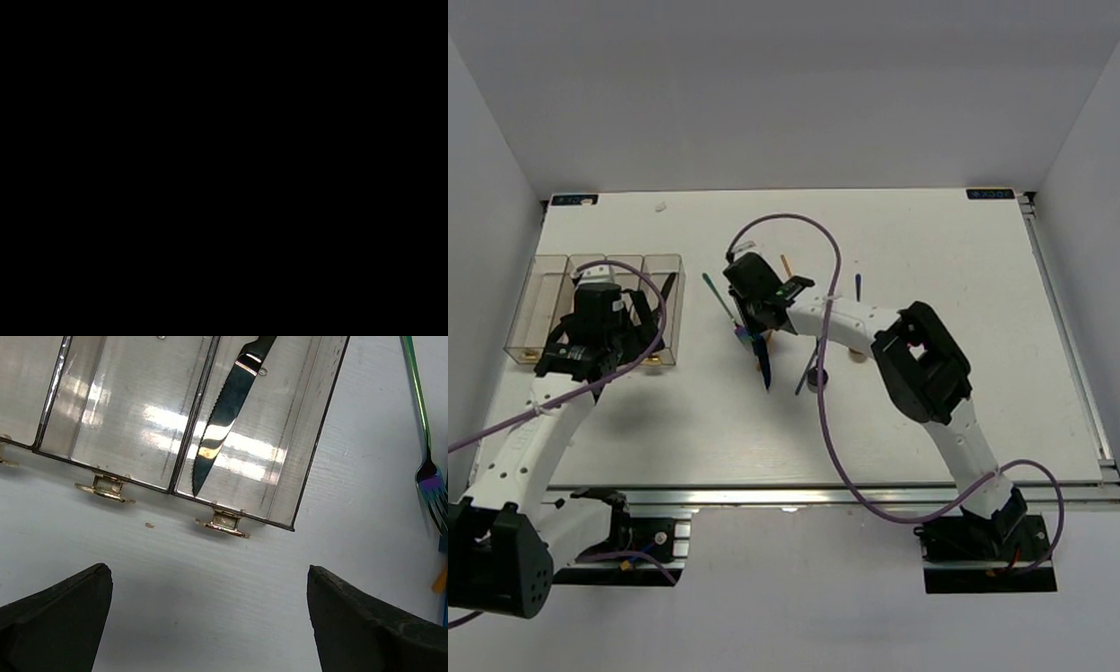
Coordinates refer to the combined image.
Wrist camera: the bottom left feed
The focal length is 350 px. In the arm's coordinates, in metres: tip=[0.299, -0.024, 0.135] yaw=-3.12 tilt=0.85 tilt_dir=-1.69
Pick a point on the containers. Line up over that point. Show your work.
Containers: at (119, 404)
Going straight down, the gripper lands at: (189, 547)
Offset right in the image ≈ -0.052 m
Offset up in the image ≈ 0.106 m
Image right, in the arm's axes = (cos(yaw), sin(yaw)) = (cos(-3.12), sin(-3.12)) = (-1.000, -0.022)
Image up, in the arm's axes = (-sin(yaw), cos(yaw)) = (0.022, -1.000)
Move = offset right × image right + offset up × image up = -0.052 × (-1.000, -0.022) + 0.106 × (0.022, -1.000) = (0.054, -0.105) m
New position = tip + move = (0.299, -0.024) + (0.054, -0.105) = (0.353, -0.129) m
Length of the move = √(0.054² + (-0.105)²) = 0.118 m
Lined up before moving (within 0.02 m)? 0.118 ≥ 0.02, so no
